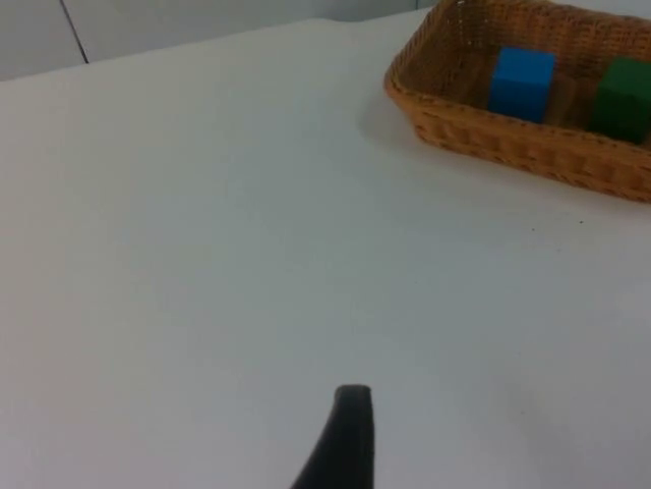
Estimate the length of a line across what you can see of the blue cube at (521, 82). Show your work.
Real span ≈ 4.9 cm
Edges: (493, 76), (549, 89)
Span in the image = √((549 − 493)² + (89 − 76)²) = 57 px
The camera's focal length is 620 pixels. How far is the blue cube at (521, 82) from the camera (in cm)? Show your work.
Distance = focal length × real span ÷ span in the image = 620 × 4.9 ÷ 57 = 53.3 cm
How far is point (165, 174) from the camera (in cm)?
58.3
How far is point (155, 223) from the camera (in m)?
0.543
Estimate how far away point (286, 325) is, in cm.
46.8
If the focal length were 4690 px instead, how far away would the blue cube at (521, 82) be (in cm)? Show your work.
Distance = focal length × real span ÷ span in the image = 4690 × 4.9 ÷ 57 = 403.2 cm
